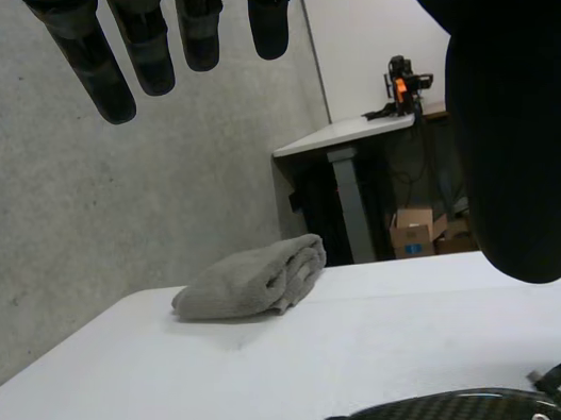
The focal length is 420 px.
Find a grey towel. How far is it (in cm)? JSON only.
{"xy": [254, 278], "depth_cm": 59.6}
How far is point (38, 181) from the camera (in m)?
0.753
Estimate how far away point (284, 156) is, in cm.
193.5
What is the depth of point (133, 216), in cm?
96.6
